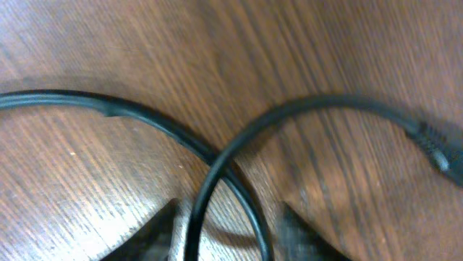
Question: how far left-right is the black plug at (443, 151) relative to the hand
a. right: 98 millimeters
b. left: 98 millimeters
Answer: a.

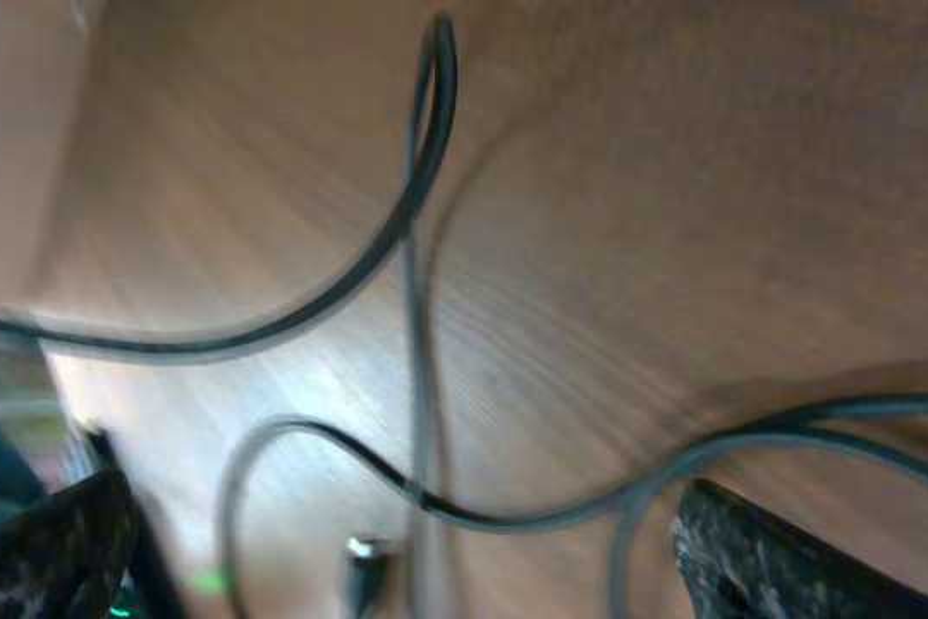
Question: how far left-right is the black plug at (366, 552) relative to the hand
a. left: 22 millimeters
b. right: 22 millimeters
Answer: a.

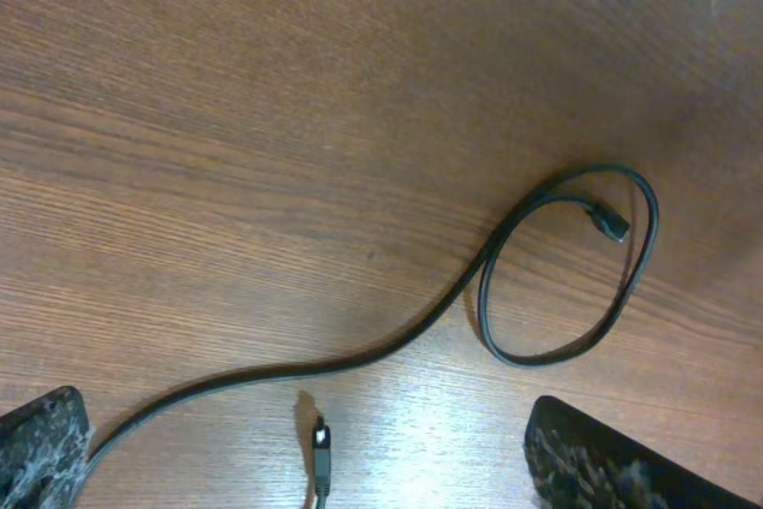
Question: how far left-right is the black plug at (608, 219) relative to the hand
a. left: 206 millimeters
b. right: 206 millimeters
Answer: b.

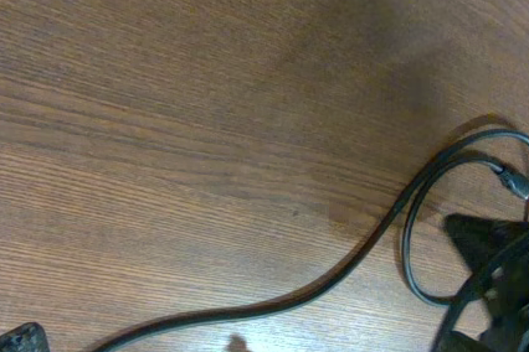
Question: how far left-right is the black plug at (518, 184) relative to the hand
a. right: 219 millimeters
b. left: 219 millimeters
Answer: a.

